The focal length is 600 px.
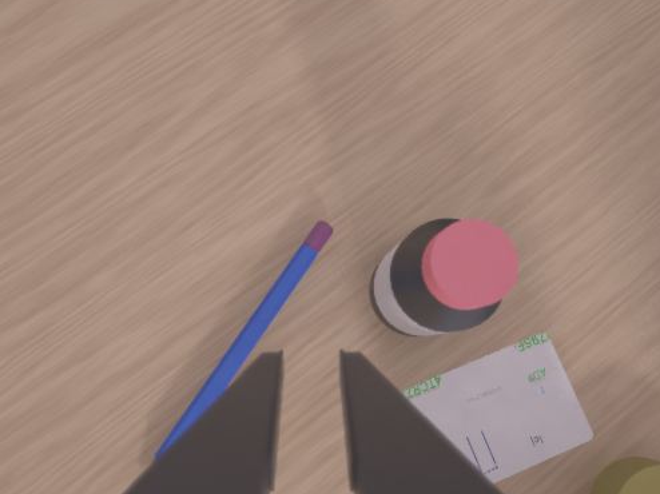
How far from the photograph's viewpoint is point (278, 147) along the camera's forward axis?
30.2 centimetres

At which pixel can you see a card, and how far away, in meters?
(507, 407), 0.287 meters

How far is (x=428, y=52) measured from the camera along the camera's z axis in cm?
31.8

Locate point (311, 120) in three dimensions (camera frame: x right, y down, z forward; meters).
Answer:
(-0.009, -0.065, 0.306)

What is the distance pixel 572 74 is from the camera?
323 millimetres

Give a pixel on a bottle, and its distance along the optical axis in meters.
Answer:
(444, 278), 0.201 meters

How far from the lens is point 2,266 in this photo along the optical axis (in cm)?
27.9

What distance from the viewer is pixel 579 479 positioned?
28.5 centimetres

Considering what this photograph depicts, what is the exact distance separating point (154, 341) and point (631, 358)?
0.757 feet

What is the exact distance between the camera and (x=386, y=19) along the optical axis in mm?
320

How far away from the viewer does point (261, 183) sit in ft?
0.98

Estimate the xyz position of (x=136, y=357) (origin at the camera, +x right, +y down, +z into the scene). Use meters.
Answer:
(-0.091, 0.052, 0.277)

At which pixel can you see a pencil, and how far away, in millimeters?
(253, 330), 276 millimeters

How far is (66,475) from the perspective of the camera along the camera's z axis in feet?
0.87
